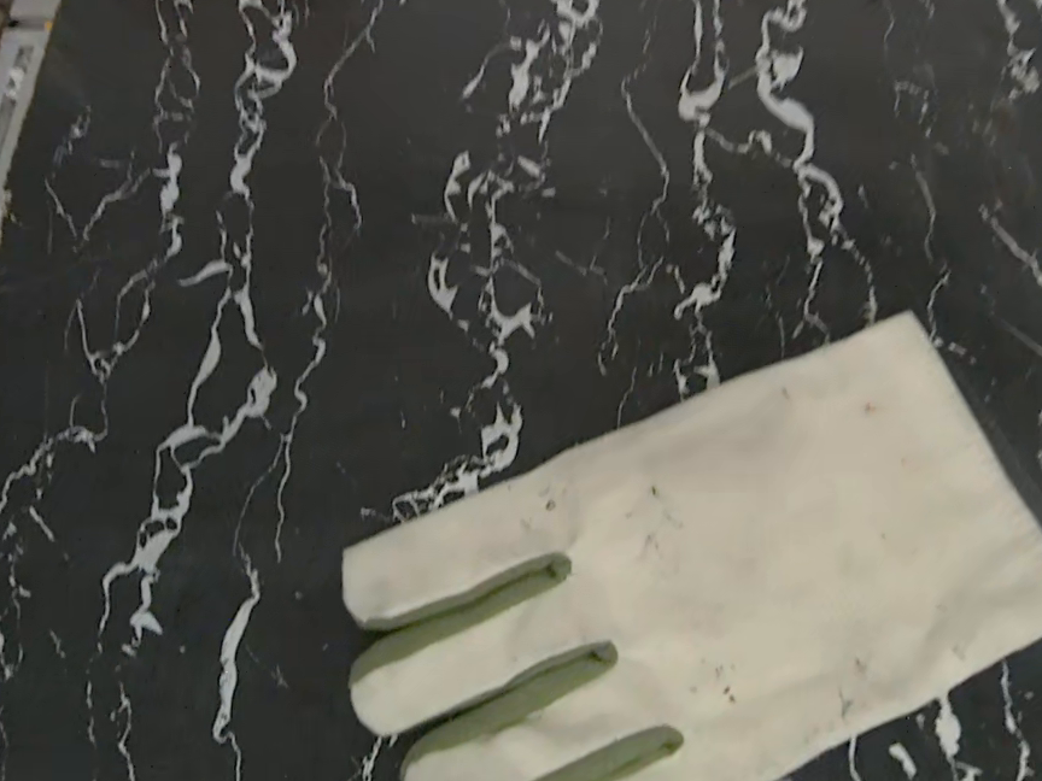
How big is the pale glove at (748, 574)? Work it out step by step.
Real size ≈ 24.2 cm
Edge pixels: (415, 744), (993, 450)
Size in the image = √((993 − 415)² + (744 − 450)²) = 648 px
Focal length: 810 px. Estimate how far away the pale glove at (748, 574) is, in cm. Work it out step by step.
Depth = focal length × real size ÷ size in the image = 810 × 24.2 ÷ 648 = 30.2 cm
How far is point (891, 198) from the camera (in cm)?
37.3
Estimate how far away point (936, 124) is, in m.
0.39
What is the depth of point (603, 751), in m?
0.28
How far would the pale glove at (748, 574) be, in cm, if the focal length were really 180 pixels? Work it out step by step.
Depth = focal length × real size ÷ size in the image = 180 × 24.2 ÷ 648 = 6.7 cm
